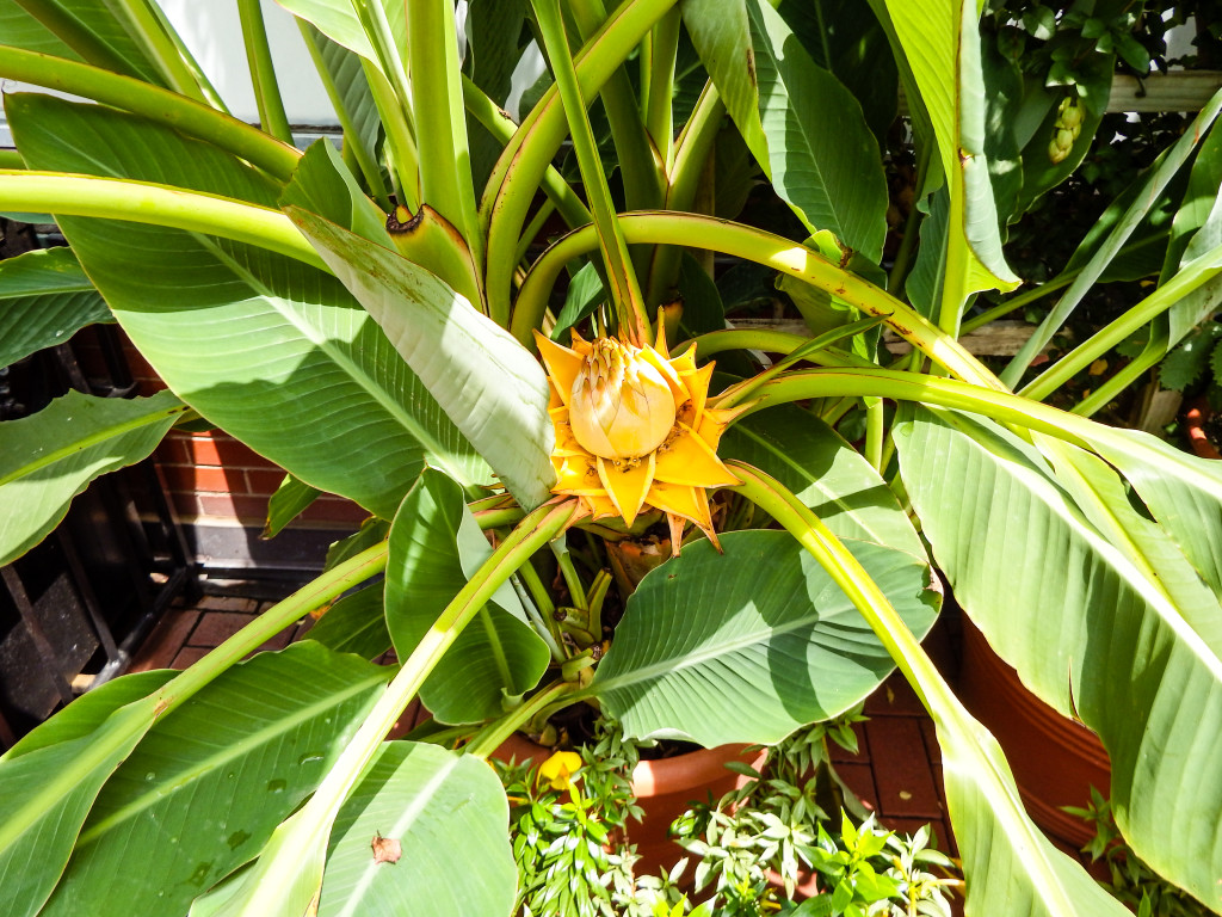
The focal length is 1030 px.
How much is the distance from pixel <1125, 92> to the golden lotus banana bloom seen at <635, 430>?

Roughly 823 mm

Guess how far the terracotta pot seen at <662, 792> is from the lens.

Roughly 1155 mm

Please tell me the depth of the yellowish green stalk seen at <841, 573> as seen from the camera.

Roughly 863 mm

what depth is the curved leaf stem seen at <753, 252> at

Roughly 905 mm

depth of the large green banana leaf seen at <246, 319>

Roughly 956 mm

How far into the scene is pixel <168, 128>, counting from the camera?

Roughly 908 mm

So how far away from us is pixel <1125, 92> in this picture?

Roughly 1264 mm

